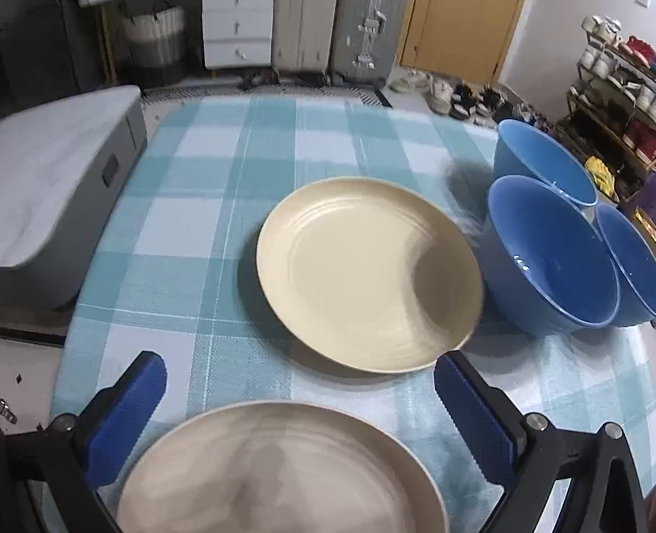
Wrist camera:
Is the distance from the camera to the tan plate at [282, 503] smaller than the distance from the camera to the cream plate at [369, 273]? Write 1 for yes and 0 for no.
1
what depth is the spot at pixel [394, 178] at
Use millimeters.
375mm.
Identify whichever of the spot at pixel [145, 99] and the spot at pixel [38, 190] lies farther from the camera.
The spot at pixel [145, 99].
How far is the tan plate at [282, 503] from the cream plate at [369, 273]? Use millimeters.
196mm.
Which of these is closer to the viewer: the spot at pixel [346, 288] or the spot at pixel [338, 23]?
The spot at pixel [346, 288].
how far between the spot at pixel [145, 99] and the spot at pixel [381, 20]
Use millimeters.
1253mm.
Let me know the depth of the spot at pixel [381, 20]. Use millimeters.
1233mm.
